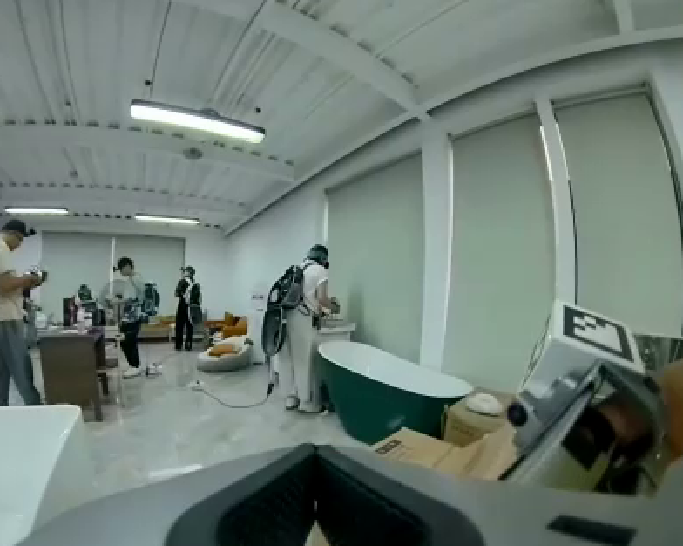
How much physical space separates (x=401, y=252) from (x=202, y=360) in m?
2.934

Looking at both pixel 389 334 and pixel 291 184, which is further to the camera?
pixel 291 184

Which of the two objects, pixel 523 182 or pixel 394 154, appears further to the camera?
pixel 394 154

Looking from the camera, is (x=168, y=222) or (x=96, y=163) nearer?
(x=96, y=163)

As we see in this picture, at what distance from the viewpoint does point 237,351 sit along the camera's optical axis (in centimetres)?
351.6

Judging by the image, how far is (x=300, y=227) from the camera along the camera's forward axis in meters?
3.785

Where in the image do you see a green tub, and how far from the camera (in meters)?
(380, 393), 1.636 meters

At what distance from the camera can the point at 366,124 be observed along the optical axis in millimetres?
2610

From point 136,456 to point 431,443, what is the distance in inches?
69.51

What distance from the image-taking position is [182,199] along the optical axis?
4.129 meters

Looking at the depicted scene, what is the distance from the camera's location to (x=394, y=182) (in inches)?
108.81

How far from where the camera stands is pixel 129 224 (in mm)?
4085

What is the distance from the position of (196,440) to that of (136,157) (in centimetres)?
348.3

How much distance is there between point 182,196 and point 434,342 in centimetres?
453.2

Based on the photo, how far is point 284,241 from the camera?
4084 millimetres

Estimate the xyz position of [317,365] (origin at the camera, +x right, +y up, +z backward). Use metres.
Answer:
(-0.206, -0.844, -2.296)

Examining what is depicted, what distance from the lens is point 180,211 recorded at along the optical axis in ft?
13.968

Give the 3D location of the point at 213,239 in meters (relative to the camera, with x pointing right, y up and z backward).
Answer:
(-2.455, 0.704, -4.778)
